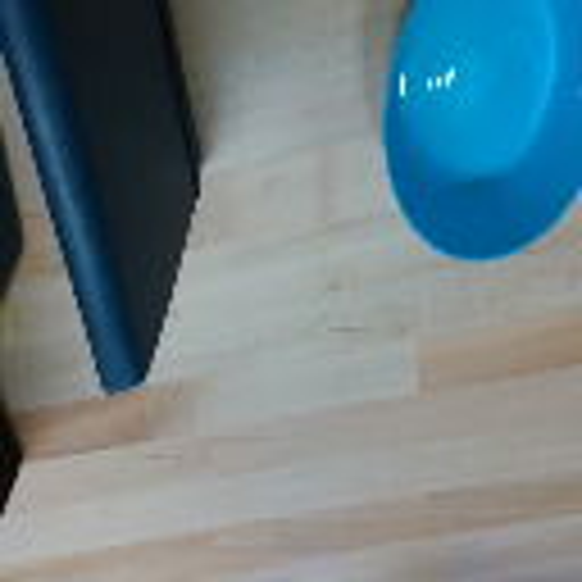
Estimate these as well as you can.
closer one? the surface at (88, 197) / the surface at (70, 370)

surface at (88, 197)

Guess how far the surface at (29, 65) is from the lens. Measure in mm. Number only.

141

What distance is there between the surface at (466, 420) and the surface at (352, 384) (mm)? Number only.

83

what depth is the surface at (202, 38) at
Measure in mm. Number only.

298

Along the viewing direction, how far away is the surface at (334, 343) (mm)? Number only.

367

